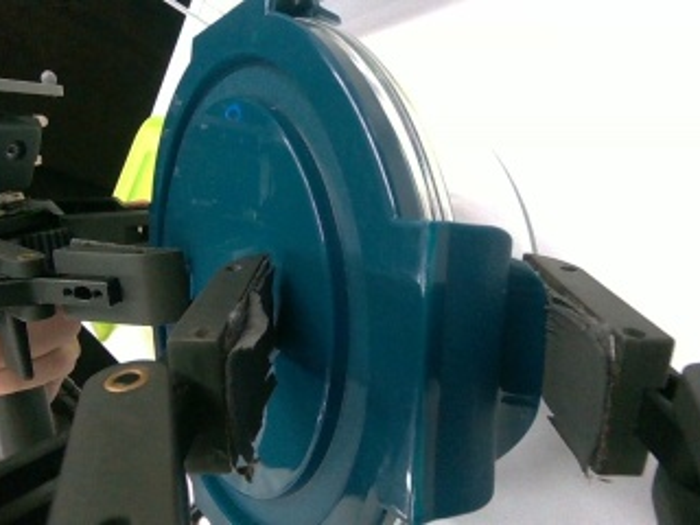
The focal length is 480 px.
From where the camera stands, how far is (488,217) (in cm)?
17.5

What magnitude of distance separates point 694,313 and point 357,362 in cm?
9.7

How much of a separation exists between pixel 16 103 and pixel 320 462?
0.690ft

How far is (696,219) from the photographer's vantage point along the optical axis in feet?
0.42

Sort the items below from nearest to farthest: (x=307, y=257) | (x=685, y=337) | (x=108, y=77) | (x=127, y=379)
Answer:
(x=127, y=379)
(x=307, y=257)
(x=685, y=337)
(x=108, y=77)

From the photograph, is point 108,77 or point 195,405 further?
point 108,77

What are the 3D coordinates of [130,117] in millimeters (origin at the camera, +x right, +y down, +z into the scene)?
(-552, -366, 1196)

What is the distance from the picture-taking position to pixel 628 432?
69 millimetres

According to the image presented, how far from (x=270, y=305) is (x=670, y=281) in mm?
109

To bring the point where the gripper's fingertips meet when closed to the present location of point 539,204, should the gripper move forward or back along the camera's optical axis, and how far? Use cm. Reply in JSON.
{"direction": "forward", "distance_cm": 5.0}

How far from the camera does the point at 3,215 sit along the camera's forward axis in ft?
0.64

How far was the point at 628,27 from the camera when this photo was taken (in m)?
0.16

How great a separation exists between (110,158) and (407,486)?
131.0 cm

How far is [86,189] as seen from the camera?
46.92 inches

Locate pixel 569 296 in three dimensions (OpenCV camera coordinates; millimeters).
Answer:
(37, 6, 80)

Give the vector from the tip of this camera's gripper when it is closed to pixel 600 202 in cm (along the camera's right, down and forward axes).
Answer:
(6.8, -2.5, 3.5)

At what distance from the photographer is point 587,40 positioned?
0.17m

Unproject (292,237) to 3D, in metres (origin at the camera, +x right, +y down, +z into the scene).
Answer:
(-0.012, -0.005, 0.096)

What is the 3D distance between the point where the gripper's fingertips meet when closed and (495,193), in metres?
0.08

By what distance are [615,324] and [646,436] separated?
0.02m

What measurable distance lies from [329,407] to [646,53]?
5.86 inches

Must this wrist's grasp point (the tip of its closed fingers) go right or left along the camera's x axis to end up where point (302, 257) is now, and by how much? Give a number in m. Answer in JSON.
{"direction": "left", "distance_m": 0.019}

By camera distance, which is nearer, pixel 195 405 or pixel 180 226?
pixel 195 405

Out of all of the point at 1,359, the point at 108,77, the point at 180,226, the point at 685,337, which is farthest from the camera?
the point at 108,77

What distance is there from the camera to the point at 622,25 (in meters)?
0.16

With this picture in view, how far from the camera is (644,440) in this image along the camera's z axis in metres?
0.07

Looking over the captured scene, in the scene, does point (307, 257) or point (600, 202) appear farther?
point (600, 202)
